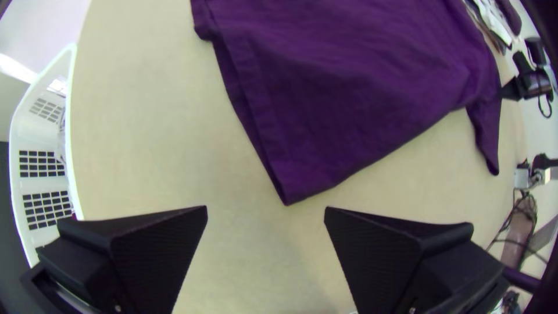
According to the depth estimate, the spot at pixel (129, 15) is 0.18 metres from the camera.
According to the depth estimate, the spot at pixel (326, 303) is 0.18 metres from the camera.
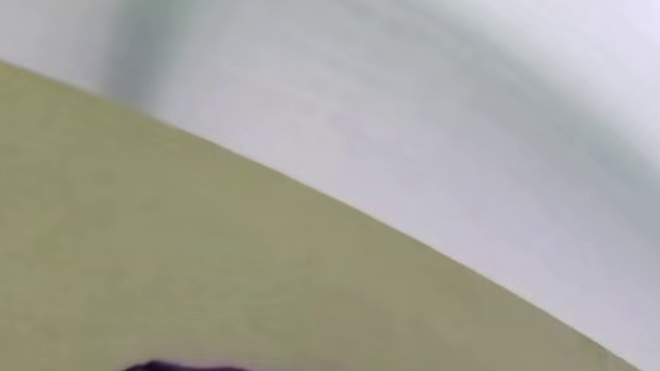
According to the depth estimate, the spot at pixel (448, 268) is 0.42 metres from the camera.
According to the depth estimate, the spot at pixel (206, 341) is 0.27 metres from the camera.
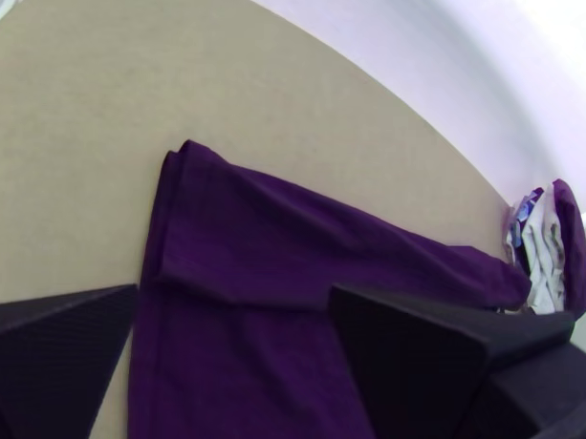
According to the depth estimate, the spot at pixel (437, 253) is 0.40 metres from the camera.
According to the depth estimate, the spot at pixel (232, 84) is 0.32 metres from the camera.
